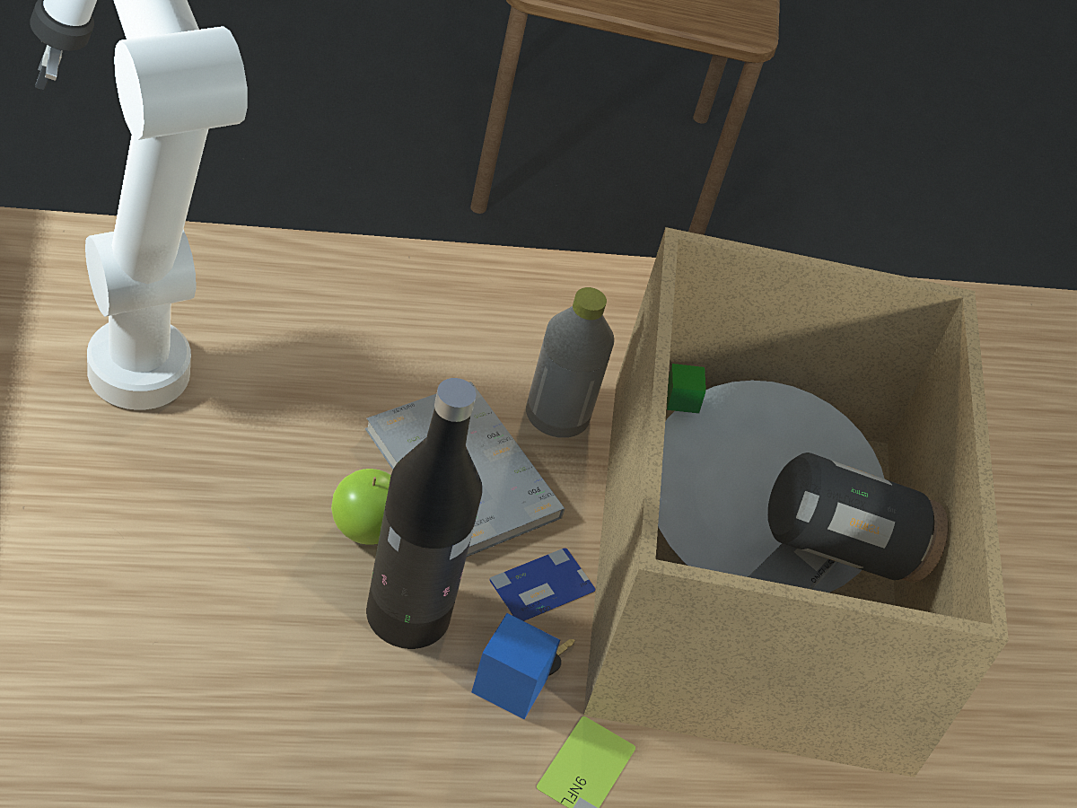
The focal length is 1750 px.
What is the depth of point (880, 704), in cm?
146.8
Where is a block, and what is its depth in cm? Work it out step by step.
Position in the image: (515, 665)
Endpoints: (495, 704), (534, 627)
Span in the image = sqrt((534 - 495)^2 + (704 - 627)^2) = 86 px
Physical span: about 7.7 cm
Distance from the camera = focal length * physical span / span in the image = 1750 * 7.7 / 86 = 156.7 cm
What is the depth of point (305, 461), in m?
1.66
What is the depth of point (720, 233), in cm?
313.0
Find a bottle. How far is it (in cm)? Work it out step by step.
Position in the image: (426, 528)
Endpoints: (386, 502), (474, 524)
Span in the image = sqrt((474 - 386)^2 + (524 - 502)^2) = 91 px
Physical span: about 7.4 cm
Distance from the camera = focal length * physical span / span in the image = 1750 * 7.4 / 91 = 142.3 cm
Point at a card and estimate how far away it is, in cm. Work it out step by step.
Position in the image: (586, 766)
Endpoints: (559, 750), (613, 784)
Span in the image = sqrt((613 - 559)^2 + (784 - 750)^2) = 64 px
Physical span: about 5.4 cm
Distance from the camera = focal length * physical span / span in the image = 1750 * 5.4 / 64 = 147.7 cm
